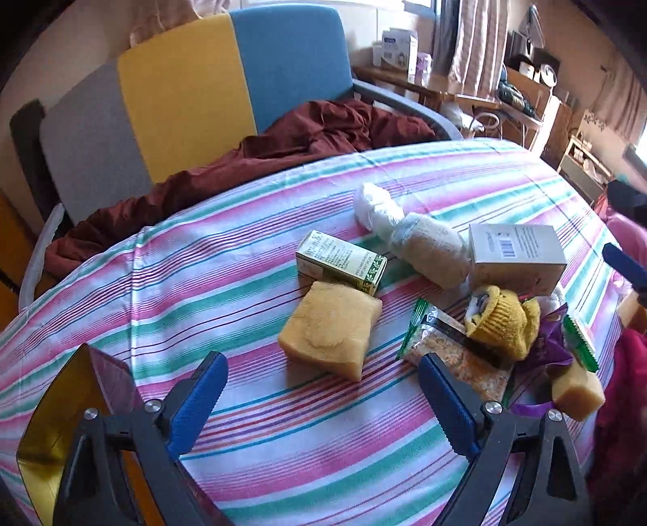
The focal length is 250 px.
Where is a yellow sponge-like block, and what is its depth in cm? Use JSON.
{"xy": [326, 333], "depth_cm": 16.4}
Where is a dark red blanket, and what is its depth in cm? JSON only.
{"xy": [318, 130], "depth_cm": 42.6}
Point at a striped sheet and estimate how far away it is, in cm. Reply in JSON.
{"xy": [295, 444], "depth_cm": 14.9}
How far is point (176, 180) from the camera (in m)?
0.282
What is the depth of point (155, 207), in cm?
28.5
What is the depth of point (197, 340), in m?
0.193
